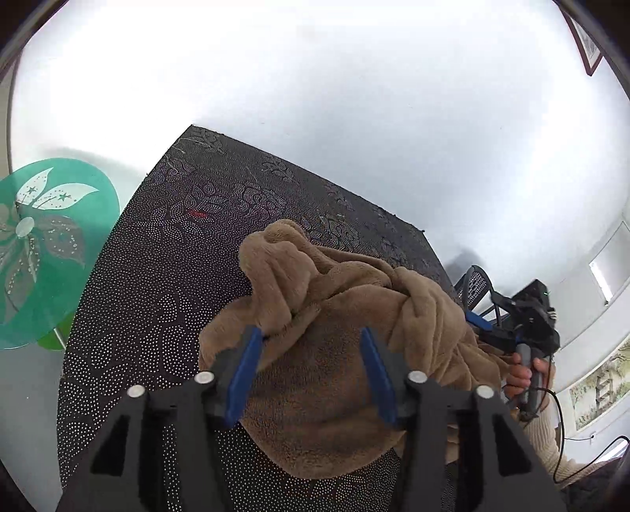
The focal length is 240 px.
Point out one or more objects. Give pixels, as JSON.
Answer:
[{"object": "brown fleece garment", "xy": [339, 378]}, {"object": "green round glass table", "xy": [43, 251]}, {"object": "black mesh chair", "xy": [476, 284]}]

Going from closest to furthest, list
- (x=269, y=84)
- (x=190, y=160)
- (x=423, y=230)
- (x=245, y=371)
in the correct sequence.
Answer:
(x=245, y=371) → (x=190, y=160) → (x=269, y=84) → (x=423, y=230)

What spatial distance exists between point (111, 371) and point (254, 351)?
12.7cm

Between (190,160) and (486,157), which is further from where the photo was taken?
(486,157)

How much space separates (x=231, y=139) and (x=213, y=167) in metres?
0.15

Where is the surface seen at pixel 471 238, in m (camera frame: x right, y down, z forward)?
(0.688, -0.128, 0.867)

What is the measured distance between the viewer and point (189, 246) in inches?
9.26

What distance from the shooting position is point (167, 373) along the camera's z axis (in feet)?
0.49

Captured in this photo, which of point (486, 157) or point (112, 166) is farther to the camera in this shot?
point (486, 157)

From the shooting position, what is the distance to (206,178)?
0.32 m

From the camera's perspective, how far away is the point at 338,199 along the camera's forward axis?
53.4cm

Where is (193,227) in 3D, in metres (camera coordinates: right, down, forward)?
(-0.132, -0.047, 0.254)

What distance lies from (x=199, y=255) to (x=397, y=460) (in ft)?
1.04

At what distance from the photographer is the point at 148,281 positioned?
18.5 cm

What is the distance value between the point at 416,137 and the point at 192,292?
0.64m

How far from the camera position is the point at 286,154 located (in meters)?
0.54

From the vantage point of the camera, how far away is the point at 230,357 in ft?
0.31

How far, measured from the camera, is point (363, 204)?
615mm
